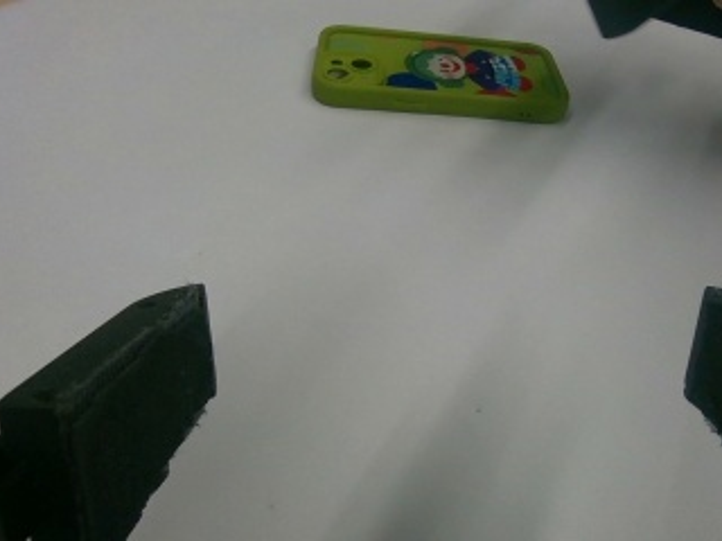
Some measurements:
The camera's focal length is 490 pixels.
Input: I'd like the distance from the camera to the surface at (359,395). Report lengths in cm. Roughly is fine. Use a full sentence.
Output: Seen from the camera, the surface at (359,395) lies at a depth of 17 centimeters.
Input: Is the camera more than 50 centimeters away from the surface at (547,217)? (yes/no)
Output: No.
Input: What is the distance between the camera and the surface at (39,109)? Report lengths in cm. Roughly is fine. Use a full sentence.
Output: The picture puts the surface at (39,109) at a depth of 27 centimeters.
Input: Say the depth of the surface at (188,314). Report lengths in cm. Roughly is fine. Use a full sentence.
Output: Looking through the camera, the surface at (188,314) is about 8 centimeters away.
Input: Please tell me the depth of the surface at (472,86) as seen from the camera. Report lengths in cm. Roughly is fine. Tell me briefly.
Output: The surface at (472,86) is at a depth of 28 centimeters.
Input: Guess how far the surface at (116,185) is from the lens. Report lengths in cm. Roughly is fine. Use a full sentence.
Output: Measured from the camera, the surface at (116,185) is 23 centimeters away.
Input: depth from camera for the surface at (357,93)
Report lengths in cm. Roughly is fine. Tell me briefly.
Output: The surface at (357,93) is at a depth of 27 centimeters.
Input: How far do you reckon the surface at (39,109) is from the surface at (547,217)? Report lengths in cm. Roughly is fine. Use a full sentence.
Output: The actual distance between the surface at (39,109) and the surface at (547,217) is close to 26 centimeters.
